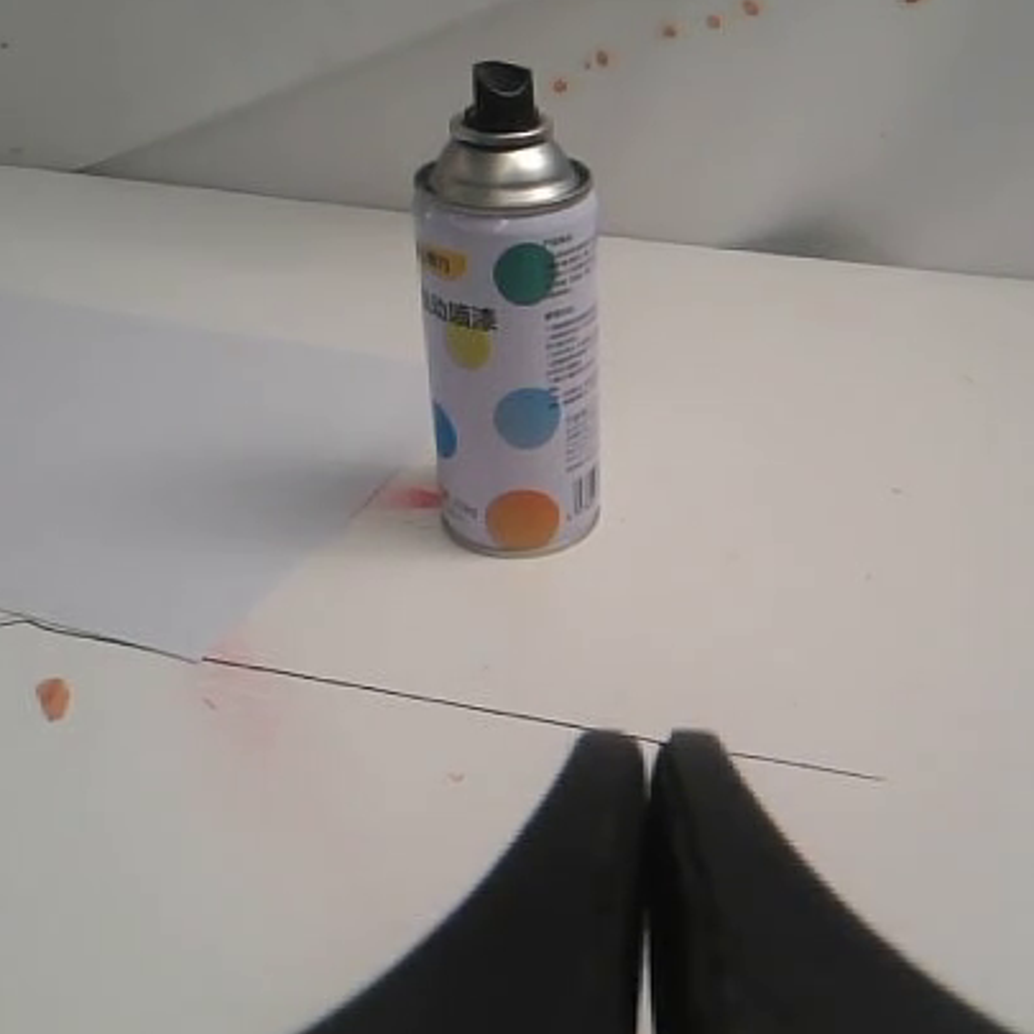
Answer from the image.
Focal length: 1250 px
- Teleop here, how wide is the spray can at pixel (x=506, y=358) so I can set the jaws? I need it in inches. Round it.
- I'd say 2 inches.
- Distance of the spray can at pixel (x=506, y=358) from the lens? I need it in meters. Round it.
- Depth: 0.42 meters.
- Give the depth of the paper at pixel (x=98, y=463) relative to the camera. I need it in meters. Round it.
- That's 0.51 meters.
